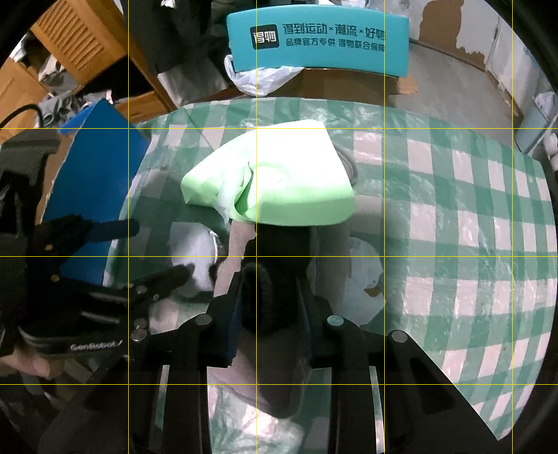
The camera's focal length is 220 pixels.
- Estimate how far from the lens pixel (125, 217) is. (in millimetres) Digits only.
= 231
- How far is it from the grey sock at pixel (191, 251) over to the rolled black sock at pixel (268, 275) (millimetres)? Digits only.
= 77
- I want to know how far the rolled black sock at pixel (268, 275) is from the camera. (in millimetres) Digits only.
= 118
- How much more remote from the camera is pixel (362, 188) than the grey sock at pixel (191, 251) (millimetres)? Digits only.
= 26
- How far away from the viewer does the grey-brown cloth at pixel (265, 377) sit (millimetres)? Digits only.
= 102
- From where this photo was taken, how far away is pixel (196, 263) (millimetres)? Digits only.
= 161
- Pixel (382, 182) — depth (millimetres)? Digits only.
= 185
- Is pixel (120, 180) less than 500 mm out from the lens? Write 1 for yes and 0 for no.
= 1
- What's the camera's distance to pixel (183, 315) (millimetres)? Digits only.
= 185
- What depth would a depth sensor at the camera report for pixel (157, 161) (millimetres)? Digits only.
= 235
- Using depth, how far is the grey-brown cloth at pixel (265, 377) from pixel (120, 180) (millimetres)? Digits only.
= 283
